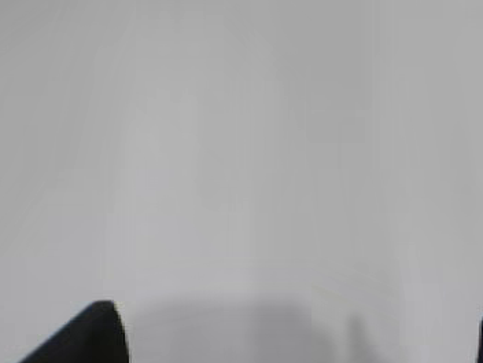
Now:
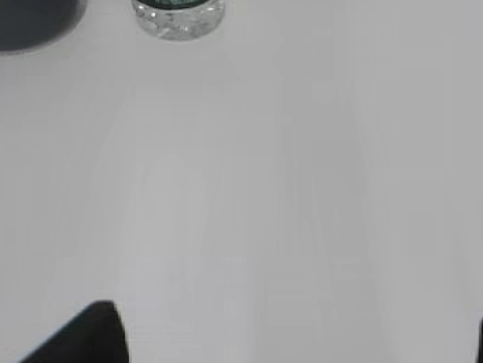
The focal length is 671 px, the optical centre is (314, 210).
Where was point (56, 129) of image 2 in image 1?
[39, 49]
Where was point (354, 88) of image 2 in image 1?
[369, 5]
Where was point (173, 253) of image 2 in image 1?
[169, 192]
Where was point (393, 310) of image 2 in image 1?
[403, 259]
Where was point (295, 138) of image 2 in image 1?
[302, 63]
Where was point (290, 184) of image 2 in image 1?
[295, 117]
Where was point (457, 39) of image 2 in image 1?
out of view
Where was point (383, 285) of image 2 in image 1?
[394, 232]
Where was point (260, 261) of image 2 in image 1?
[262, 203]
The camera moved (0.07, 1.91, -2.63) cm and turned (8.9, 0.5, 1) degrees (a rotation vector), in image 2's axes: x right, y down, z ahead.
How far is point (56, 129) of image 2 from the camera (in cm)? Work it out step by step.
Match in image 1: (39, 49)
Lens distortion: small
Corrected for the turn = (39, 49) rotated by (-8.9, -0.5, -1) degrees = (37, 160)
Disparity in y = 160 − 129 = 31 px
Pixels from centre = 160 − 210 = -50 px
Depth = (focal length × move down − pixels from centre × move ahead) / disparity = (671 × 1.91 − (-50) × (-2.63)) / 31 = (1281.61 − 131.5) / 31 = 1150.11 / 31 = 37.1 cm
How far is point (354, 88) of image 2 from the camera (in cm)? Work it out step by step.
Match in image 1: (369, 5)
Lens distortion: small
Corrected for the turn = (369, 5) rotated by (-8.9, -0.5, -1) degrees = (359, 114)
Disparity in y = 114 − 88 = 26 px
Pixels from centre = 114 − 210 = -96 px
Depth = (focal length × move down − pixels from centre × move ahead) / disparity = (671 × 1.91 − (-96) × (-2.63)) / 26 = (1281.61 − 252.48) / 26 = 1029.13 / 26 = 39.6 cm
